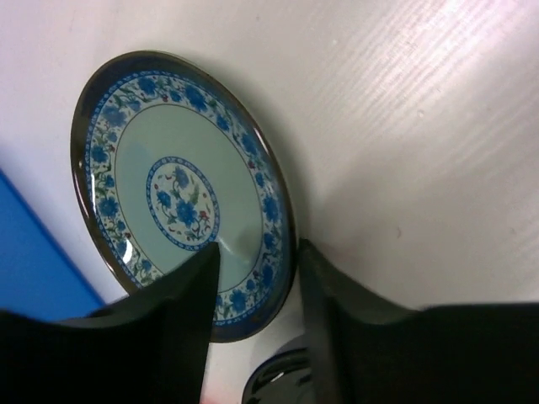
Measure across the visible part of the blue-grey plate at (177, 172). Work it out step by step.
Physical size ≈ 14.0 cm
Edge pixels: (118, 57), (248, 336)
Apparent size = √((248 - 118)² + (336 - 57)²) = 308 px
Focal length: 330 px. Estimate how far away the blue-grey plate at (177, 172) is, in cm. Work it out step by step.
Depth = focal length · physical size / apparent size = 330 · 14.0 / 308 = 15.0 cm
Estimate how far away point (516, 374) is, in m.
0.029
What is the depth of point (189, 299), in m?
0.088
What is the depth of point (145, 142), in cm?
16.5
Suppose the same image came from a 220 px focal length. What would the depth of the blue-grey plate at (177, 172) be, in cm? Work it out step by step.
Depth = focal length · physical size / apparent size = 220 · 14.0 / 308 = 10.0 cm
